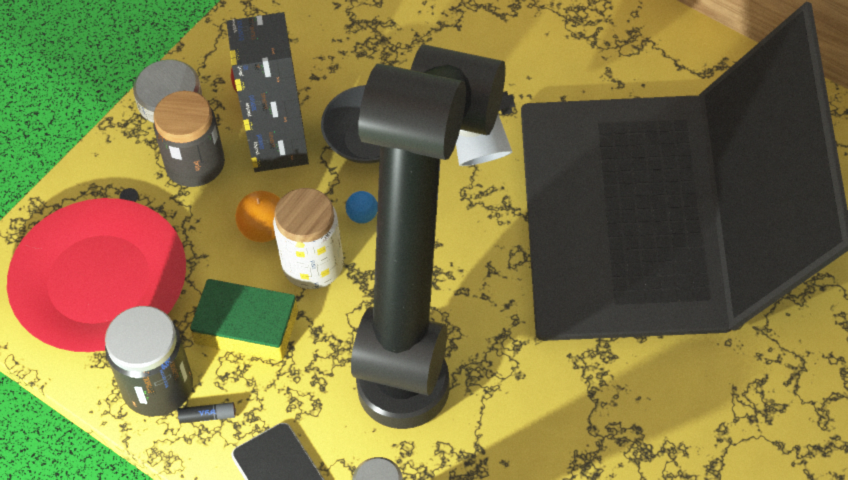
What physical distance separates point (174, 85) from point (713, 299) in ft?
2.407

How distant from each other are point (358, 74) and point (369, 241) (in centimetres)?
25.7

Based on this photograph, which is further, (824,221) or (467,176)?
(467,176)

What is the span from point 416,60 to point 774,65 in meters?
0.508

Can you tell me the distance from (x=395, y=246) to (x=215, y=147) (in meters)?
0.425

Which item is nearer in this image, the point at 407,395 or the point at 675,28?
the point at 407,395

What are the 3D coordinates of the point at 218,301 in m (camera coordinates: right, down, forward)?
(-0.243, 0.073, 2.213)

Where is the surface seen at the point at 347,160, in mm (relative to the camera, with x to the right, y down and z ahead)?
(-96, -100, 2359)

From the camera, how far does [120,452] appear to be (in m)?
2.172

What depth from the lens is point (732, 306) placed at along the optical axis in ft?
7.211

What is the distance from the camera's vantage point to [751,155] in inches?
88.24

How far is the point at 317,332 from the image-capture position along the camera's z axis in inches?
87.71

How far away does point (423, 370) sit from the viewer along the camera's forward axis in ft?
6.757

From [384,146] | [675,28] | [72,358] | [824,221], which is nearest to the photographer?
[384,146]

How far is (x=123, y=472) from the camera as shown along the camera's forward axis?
2856mm

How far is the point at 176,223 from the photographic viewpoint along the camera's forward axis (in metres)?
2.319

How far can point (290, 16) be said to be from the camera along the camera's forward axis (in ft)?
8.158
